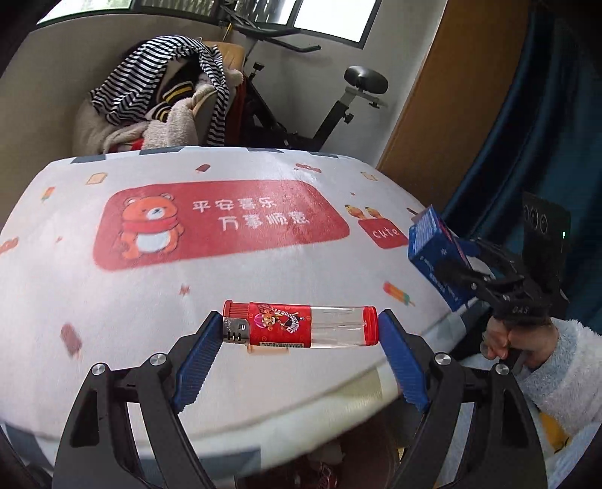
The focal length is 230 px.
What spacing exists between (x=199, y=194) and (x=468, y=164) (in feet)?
2.635

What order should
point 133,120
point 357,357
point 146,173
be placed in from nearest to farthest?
point 357,357 → point 146,173 → point 133,120

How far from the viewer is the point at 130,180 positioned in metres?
0.316

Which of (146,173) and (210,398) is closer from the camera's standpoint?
(210,398)

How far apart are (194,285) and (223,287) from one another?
3.1 centimetres

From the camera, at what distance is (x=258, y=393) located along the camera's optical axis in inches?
6.45

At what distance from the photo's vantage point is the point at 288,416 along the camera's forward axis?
0.156m

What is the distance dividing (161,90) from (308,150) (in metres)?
0.717

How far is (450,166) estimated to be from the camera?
62.5cm

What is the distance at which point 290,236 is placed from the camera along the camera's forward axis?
32.0 centimetres

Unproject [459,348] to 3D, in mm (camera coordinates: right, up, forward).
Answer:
(262, -160, 286)

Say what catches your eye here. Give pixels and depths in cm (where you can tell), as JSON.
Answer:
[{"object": "red-and-clear plastic cigarette lighter", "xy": [300, 324]}, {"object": "black exercise bike", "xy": [339, 109], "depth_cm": 89.9}, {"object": "pale fluffy sleeve", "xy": [561, 372]}, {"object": "red bear panel", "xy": [226, 222], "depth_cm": 30.6}, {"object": "navy-and-white striped garment", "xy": [162, 72]}]

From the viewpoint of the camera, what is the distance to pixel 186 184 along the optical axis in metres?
0.348

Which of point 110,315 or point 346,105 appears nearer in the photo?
point 110,315

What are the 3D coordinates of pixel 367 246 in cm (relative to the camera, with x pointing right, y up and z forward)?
(10.6, 0.6, 35.3)

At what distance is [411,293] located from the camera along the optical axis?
30.1 centimetres

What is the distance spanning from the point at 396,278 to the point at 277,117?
4.137 feet

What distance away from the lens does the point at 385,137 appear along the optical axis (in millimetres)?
1093
